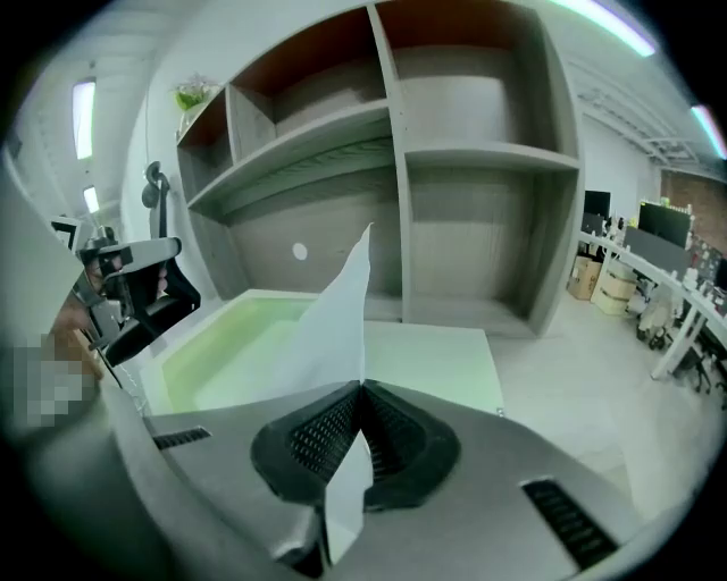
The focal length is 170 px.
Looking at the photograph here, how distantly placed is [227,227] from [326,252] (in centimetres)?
41.6

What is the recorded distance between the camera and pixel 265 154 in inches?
9.10

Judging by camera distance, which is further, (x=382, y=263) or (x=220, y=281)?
(x=220, y=281)

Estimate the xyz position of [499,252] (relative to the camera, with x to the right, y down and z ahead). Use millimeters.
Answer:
(282, -87, 299)

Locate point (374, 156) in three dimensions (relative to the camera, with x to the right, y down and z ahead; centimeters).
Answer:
(2.0, -26.6, 27.8)

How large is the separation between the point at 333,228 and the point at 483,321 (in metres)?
0.39

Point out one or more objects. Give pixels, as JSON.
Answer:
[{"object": "pale green case", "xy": [217, 353]}]

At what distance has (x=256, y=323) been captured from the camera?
350 mm

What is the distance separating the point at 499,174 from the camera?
228mm

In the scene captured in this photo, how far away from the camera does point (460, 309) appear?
1.100ft

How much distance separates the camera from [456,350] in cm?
23.8

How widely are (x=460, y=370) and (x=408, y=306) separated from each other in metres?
0.13

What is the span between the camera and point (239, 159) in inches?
9.55

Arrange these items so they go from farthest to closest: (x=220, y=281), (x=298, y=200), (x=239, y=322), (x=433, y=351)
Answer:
(x=220, y=281) > (x=298, y=200) > (x=239, y=322) > (x=433, y=351)

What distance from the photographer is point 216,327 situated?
28.3cm

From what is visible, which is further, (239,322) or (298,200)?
(298,200)

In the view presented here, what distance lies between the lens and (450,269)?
354 millimetres

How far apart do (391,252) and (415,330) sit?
0.19m
